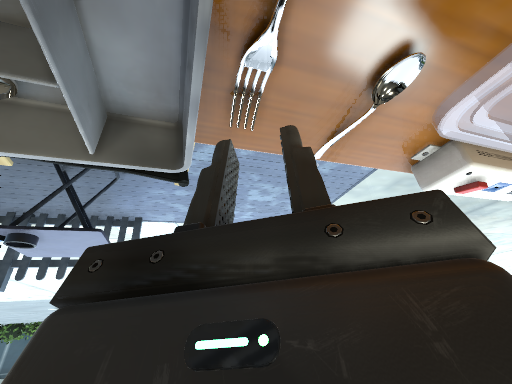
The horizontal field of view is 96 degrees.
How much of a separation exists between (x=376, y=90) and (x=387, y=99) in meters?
0.014

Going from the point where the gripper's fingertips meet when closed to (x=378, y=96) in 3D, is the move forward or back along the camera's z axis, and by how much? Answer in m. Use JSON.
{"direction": "forward", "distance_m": 0.053}

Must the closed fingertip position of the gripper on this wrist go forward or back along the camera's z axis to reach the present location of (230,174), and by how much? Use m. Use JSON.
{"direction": "back", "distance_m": 0.024}

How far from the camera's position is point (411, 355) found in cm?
3.7

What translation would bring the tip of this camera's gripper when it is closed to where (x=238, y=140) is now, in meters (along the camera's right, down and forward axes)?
(-0.020, -0.026, 0.098)

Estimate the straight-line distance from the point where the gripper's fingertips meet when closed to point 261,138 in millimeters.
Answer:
102

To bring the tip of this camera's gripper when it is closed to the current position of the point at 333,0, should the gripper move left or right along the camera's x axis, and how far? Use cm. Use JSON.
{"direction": "right", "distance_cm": 4.7}

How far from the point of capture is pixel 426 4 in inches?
5.88

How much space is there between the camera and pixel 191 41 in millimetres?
125

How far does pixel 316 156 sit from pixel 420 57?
13.1 centimetres

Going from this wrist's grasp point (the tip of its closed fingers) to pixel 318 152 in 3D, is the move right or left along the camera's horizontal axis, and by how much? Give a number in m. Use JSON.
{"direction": "right", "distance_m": 0.073}

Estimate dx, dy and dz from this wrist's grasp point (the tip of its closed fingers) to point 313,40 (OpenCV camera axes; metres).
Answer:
(0.039, -0.078, 0.014)

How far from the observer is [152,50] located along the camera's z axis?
0.517 feet

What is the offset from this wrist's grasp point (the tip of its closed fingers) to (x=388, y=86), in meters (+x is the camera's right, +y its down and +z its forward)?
(0.113, -0.061, 0.049)

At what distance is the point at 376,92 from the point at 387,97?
0.012 meters

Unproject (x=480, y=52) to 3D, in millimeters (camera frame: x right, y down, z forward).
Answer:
(177, -110, 182)

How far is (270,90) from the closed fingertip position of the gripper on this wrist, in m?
0.074

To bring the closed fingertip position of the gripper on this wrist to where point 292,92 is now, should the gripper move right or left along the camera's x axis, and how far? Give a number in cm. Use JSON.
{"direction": "right", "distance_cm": 3.0}

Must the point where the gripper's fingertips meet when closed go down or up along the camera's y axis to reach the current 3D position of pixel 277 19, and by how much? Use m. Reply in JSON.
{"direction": "up", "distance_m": 0.075}

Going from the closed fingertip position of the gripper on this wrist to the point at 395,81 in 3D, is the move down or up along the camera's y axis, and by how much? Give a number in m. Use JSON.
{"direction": "up", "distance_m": 0.064}
